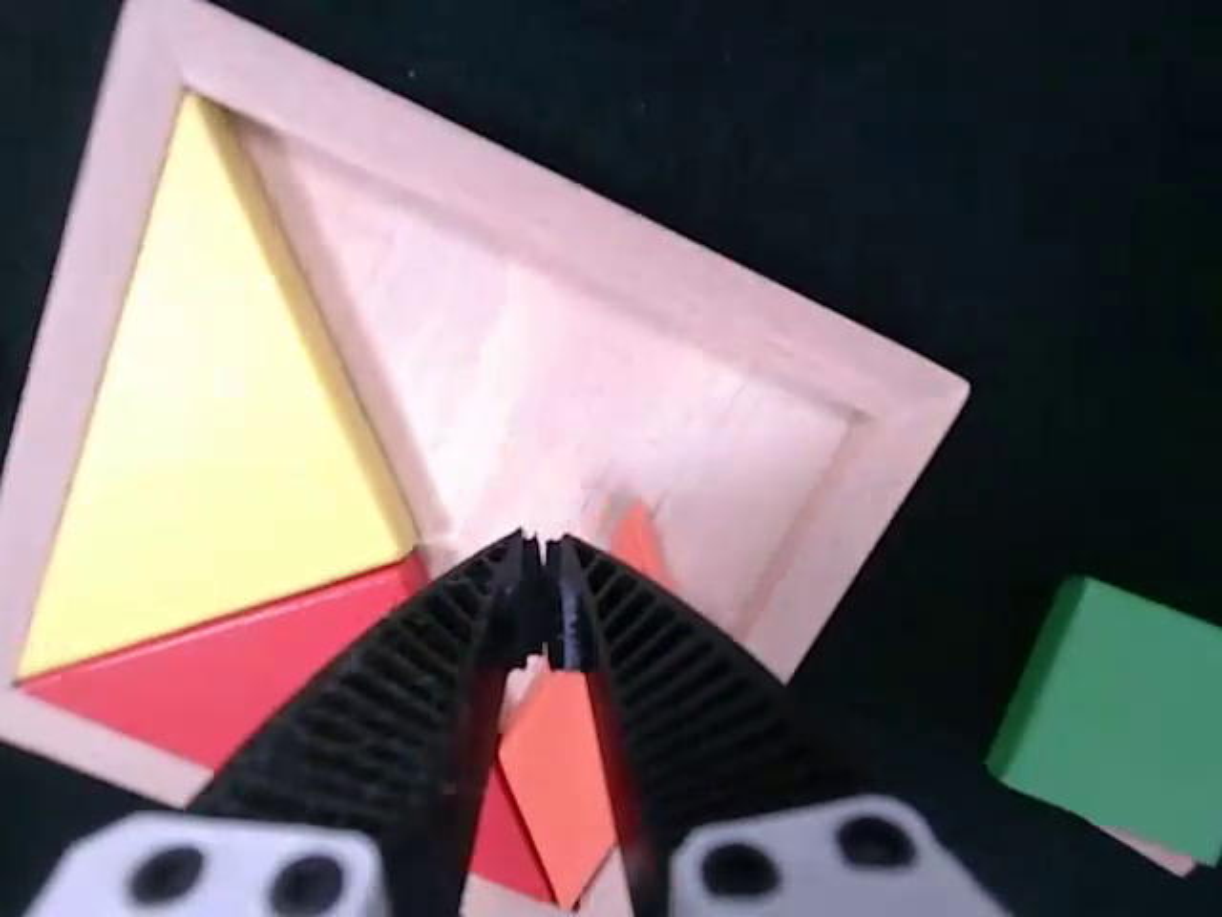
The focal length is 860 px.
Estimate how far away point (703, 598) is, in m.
0.14
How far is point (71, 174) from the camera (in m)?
0.12
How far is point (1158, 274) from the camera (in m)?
0.13
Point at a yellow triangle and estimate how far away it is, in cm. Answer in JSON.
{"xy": [212, 442], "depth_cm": 13.2}
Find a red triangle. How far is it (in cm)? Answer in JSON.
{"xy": [230, 660], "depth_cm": 13.8}
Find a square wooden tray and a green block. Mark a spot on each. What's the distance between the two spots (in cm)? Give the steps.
Square wooden tray: at (573, 213), depth ~ 12.3 cm
Green block: at (1108, 719), depth ~ 13.3 cm
Gap in the image plane ~ 11.0 cm
Depth gap = 13.3 - 12.3 = 1.0 cm
Straight-line distance = sqrt(gap in the image plane**2 + depth gap**2) = sqrt(11.0**2 + 1.0**2) = 11.0 cm
